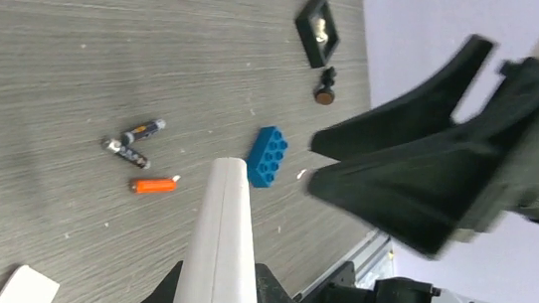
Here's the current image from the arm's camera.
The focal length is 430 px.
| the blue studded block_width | 0.038 m |
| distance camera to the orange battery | 0.354 m |
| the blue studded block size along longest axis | 0.070 m |
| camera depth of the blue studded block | 0.465 m |
